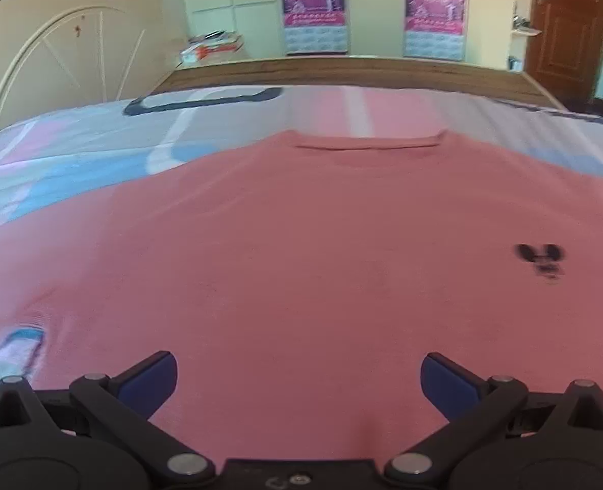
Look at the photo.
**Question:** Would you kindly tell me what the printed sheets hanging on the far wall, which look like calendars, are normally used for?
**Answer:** Calendars are normally used for keeping track of dates.

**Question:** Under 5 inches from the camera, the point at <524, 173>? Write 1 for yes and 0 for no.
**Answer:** 0

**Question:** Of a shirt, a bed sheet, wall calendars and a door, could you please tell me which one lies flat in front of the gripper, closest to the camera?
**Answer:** Shirt

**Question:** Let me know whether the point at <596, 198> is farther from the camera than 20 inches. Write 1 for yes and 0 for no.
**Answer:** 0

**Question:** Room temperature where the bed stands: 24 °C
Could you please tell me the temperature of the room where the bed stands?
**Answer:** It is 24 °C.

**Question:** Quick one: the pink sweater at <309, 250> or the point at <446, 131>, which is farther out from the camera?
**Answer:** The point at <446, 131>.

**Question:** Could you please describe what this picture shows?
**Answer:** A pinkish-red top with a small black design is spread out on a bed with a colourful sheet, with a black gripper in the foreground.

